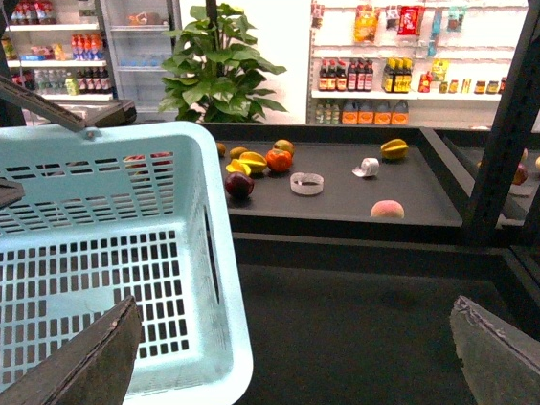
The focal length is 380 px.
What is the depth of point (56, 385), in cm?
6.7
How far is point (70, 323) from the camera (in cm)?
47.6
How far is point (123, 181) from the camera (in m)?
0.448
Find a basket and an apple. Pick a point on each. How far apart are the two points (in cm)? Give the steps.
Basket: at (116, 213), depth ≈ 50.9 cm
Apple: at (237, 184), depth ≈ 112.4 cm
Difference in the image plane ≈ 16.4 cm
Depth difference = 112.4 - 50.9 = 61.5 cm
Straight-line distance = √(difference in the image plane² + depth difference²) = √(16.4² + 61.5²) = 63.6 cm
